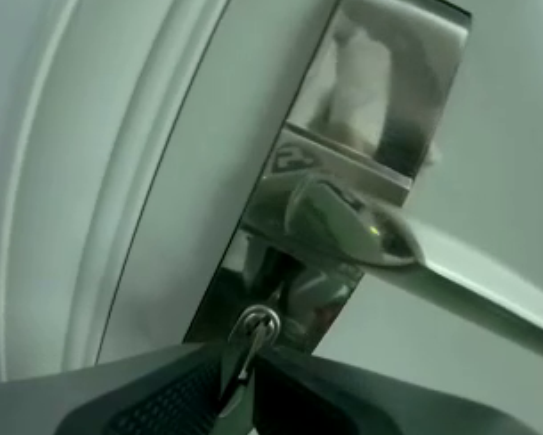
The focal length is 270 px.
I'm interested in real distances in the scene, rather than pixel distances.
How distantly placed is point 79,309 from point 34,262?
0.048 meters

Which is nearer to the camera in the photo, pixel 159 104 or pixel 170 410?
pixel 170 410

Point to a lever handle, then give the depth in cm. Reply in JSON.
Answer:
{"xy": [469, 270], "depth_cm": 12.1}

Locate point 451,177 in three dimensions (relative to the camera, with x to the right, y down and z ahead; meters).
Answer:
(0.087, -0.019, 0.119)

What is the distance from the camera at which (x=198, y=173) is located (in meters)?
0.139

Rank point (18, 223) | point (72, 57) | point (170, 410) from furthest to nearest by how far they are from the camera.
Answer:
point (18, 223)
point (72, 57)
point (170, 410)

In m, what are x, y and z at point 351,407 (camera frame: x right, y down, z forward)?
(0.023, 0.051, 0.064)

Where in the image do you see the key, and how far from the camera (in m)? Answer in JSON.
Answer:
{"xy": [248, 336], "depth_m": 0.143}

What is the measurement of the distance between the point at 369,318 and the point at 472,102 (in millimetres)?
121

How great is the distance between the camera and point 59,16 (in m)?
0.115

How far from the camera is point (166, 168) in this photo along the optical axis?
5.59 inches

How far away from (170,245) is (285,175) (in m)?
0.078

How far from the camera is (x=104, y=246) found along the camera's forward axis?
0.499 ft

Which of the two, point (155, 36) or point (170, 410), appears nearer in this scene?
point (170, 410)

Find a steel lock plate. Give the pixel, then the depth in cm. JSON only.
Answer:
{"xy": [378, 84], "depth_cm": 11.5}

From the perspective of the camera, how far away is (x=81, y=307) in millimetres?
161

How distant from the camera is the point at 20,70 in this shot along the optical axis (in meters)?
0.148

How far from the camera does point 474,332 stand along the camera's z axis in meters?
0.125

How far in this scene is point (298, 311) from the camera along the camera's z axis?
13.3 cm

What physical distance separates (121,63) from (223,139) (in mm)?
77
